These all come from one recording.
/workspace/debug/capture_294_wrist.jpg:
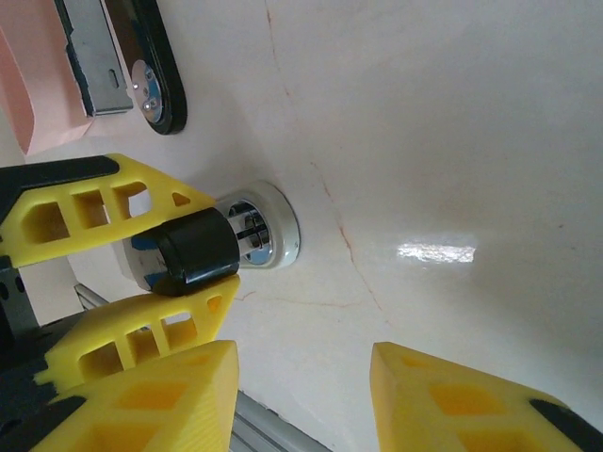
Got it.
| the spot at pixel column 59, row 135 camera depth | 0.259 meters |
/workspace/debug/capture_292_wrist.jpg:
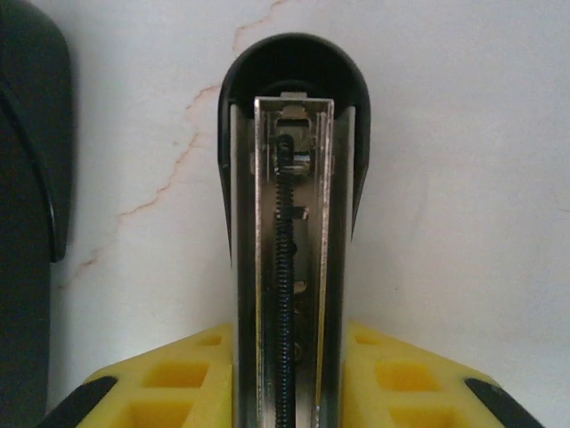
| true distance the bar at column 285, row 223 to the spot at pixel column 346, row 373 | 0.031 meters |
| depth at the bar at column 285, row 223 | 0.063 meters |
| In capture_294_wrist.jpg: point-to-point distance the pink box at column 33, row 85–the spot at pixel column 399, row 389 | 0.237 meters |
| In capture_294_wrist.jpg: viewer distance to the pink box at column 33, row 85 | 0.201 meters |
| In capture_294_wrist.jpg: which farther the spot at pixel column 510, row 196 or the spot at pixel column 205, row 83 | The spot at pixel column 205, row 83 |
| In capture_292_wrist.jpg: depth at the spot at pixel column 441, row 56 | 0.082 meters |
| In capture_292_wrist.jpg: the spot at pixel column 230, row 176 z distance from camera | 0.063 meters |
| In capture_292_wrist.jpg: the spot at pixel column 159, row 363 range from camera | 0.068 meters |
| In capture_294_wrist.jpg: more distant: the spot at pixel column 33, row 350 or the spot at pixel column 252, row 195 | The spot at pixel column 252, row 195 |
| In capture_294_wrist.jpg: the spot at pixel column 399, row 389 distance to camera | 0.069 meters |
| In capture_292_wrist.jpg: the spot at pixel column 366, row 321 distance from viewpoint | 0.093 meters |
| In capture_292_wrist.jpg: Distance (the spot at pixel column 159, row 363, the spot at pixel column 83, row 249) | 0.046 meters |
